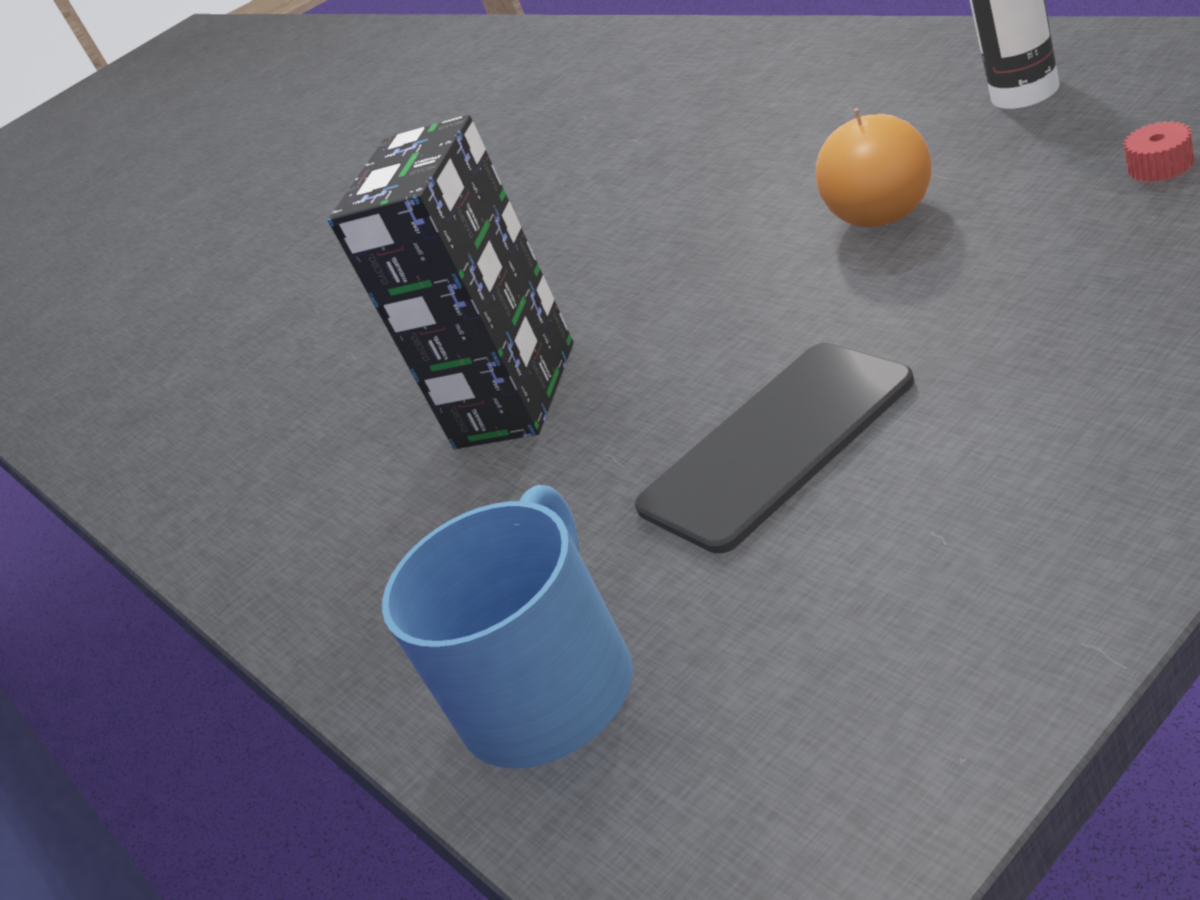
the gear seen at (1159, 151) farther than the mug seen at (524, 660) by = 7.9 inches
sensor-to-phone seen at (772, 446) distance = 26.8 inches
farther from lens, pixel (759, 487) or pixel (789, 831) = Pixel (759, 487)
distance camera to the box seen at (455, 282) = 28.6 inches
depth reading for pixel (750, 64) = 44.0 inches
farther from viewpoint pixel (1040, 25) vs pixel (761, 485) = Pixel (1040, 25)
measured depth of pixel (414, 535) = 29.6 inches
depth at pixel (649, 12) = 133.1 inches
